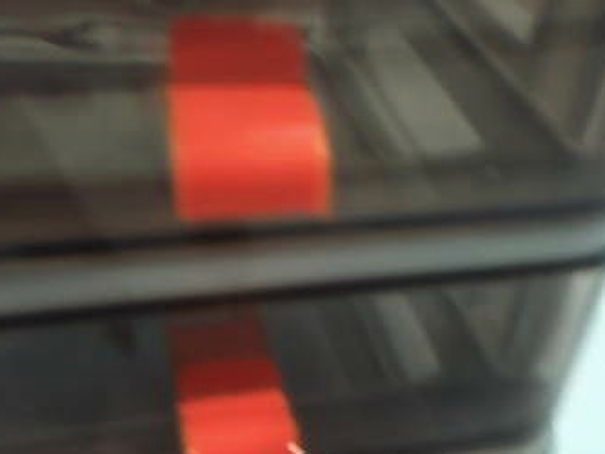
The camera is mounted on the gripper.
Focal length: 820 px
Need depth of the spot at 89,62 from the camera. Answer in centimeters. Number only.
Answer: 9.2
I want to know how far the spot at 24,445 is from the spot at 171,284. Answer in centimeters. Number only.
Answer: 3.8
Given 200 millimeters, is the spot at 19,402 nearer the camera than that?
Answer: yes
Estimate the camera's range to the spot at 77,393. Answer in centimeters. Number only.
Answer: 12.1
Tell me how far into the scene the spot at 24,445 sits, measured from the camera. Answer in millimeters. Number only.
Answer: 125
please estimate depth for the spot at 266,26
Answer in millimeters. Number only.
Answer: 94
